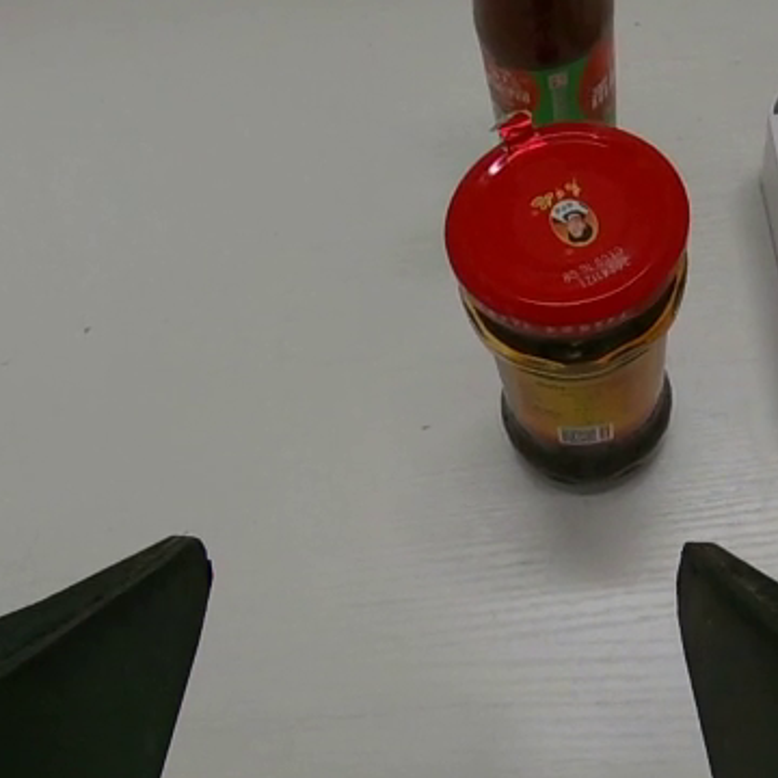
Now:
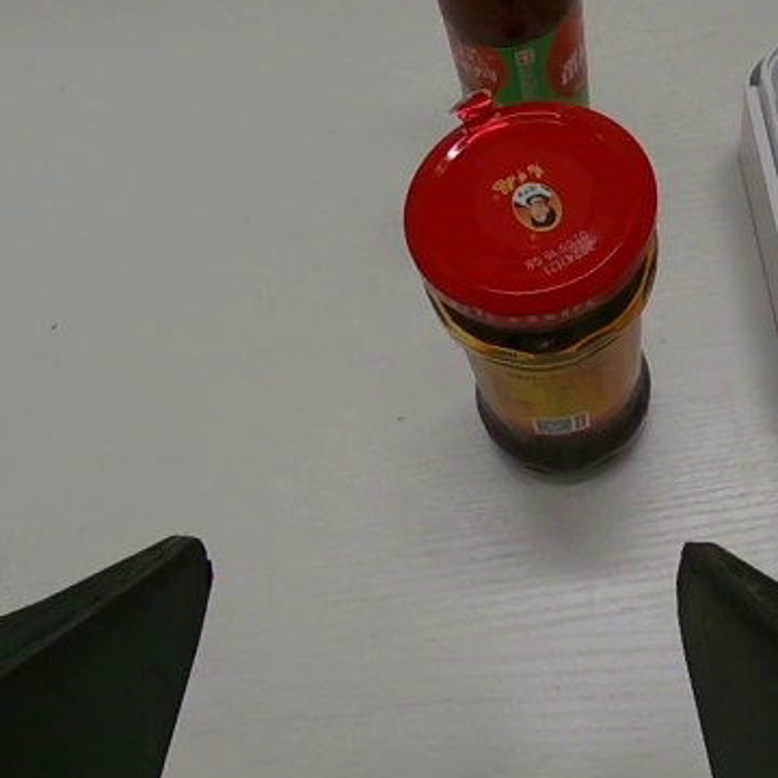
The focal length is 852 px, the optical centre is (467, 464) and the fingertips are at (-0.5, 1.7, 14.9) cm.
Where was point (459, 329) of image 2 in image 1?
[493, 338]
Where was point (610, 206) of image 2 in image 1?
[644, 224]
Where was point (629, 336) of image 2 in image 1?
[656, 350]
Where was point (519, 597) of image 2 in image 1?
[538, 604]
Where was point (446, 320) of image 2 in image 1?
[480, 330]
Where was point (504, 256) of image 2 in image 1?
[541, 268]
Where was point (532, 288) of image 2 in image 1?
[568, 300]
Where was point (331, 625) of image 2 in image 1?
[349, 628]
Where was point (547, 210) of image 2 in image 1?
[584, 226]
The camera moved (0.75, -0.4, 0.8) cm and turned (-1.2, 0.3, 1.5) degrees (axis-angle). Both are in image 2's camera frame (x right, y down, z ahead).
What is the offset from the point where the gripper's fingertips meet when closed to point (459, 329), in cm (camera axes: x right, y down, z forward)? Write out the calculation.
Match in image 1: (493, 338)
Lens distortion: small
Without the rotation = (493, 338) rotated by (1.2, -0.3, -1.5) degrees = (485, 319)
Parallax in x = 485 - 459 = 26 px
Pixels from centre = 485 - 467 = 18 px
Depth = (focal length × move right - pixels from centre × move ahead) / parallax = (852 × 0.75 - 18 × 0.8) / 26 = (639 - 14.4) / 26 = 624.6 / 26 = 24.0 cm
Right of the camera = (x - centre x) × depth / focal length = (459 - 467) × 24.0 / 852 = -0.2 cm
Down from the camera = (y - centre y) × depth / focal length = (329 - 464) × 24.0 / 852 = -3.8 cm
From the fingertips = (right, down, depth) - fingertips = (-0.2, -3.8, 24.0) - (-0.5, 1.7, 14.9) = (0.3, -5.5, 9.1) cm
Between the fingers? no
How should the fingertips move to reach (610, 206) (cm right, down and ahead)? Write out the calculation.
Match in image 1: (644, 224)
Lens distortion: small
Without the rotation = (644, 224) rotated by (1.2, -0.3, -1.5) degrees = (634, 200)
Parallax in x = 634 - 610 = 24 px
Pixels from centre = 634 - 467 = 167 px
Depth = (focal length × move right - pixels from centre × move ahead) / parallax = (852 × 0.75 - 167 × 0.8) / 24 = (639 - 133.6) / 24 = 505.4 / 24 = 21.1 cm
Right of the camera = (x - centre x) × depth / focal length = (610 - 467) × 21.1 / 852 = 3.5 cm
Down from the camera = (y - centre y) × depth / focal length = (206 - 464) × 21.1 / 852 = -6.4 cm
From the fingertips = (right, down, depth) - fingertips = (3.5, -6.4, 21.1) - (-0.5, 1.7, 14.9) = (4.0, -8.1, 6.2) cm
Between the fingers? no
